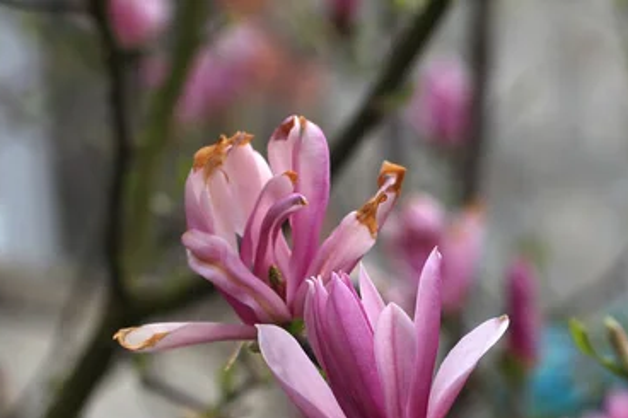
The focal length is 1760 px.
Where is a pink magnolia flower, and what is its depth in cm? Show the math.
Pixel: (255, 232)
Endpoints: (152, 348), (330, 164)
Apparent size = √((330 − 152)² + (348 − 164)²) = 256 px
True size ≈ 8.6 cm
Depth = focal length × true size ÷ apparent size = 1760 × 8.6 ÷ 256 = 59.1 cm
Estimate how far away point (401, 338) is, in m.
0.564
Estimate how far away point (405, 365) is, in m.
0.570
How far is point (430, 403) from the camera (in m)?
0.577
